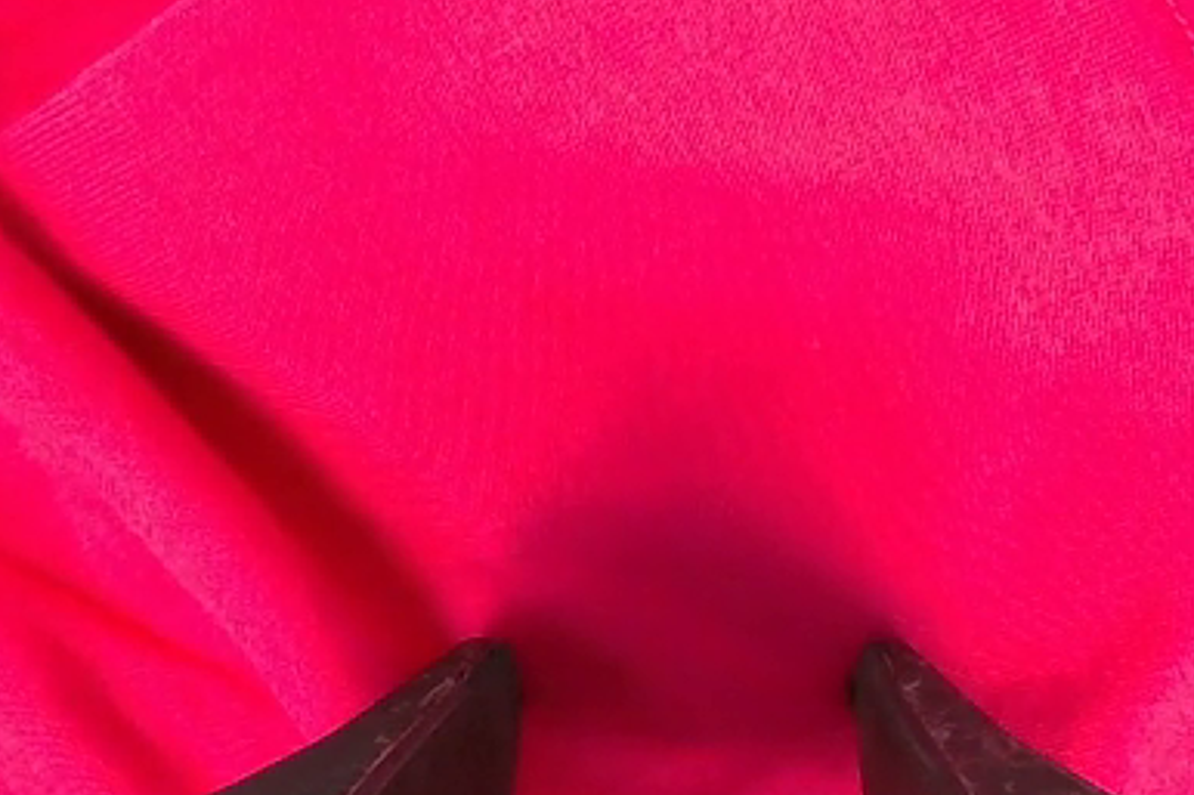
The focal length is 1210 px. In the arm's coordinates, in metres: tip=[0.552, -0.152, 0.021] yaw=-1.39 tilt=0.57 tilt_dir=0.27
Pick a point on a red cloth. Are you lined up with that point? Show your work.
Red cloth: at (1087, 233)
Spot straight below the gripper: (681, 662)
Gap right in the picture ≈ 0.044 m
Gap up in the picture ≈ 0.052 m
Picture right, in the arm's axes = (cos(yaw), sin(yaw)) = (cos(-1.39), sin(-1.39)) = (0.180, -0.984)
Picture up, in the arm's axes = (-sin(yaw), cos(yaw)) = (0.984, 0.180)
Move = gap right · picture right + gap up · picture up = 0.044 · (0.180, -0.984) + 0.052 · (0.984, 0.180) = (0.059, -0.034) m
Goal = tip + move = (0.552, -0.152) + (0.059, -0.034) = (0.611, -0.186) m
Distance to move = √(0.059² + (-0.034)²) = 0.068 m
Lined up (within 0.02 m)? 0.068 ≥ 0.02, so no
